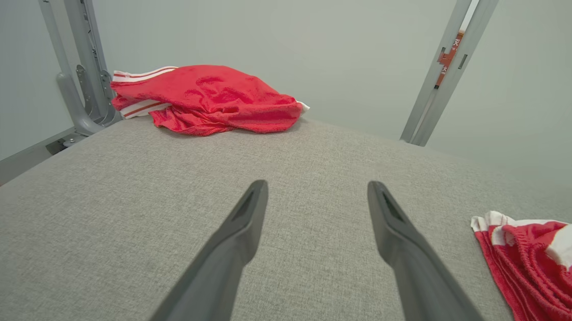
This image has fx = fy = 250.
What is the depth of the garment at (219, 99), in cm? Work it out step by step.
True size ≈ 26.6 cm
Edge pixels: (112, 103), (292, 97)
Size in the image = √((292 − 112)² + (103 − 97)²) = 180 px
Distance from the camera = focal length × true size / size in the image = 250 × 26.6 / 180 = 36.9 cm
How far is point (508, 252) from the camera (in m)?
0.219
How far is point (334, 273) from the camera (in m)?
0.199
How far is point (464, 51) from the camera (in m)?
0.585
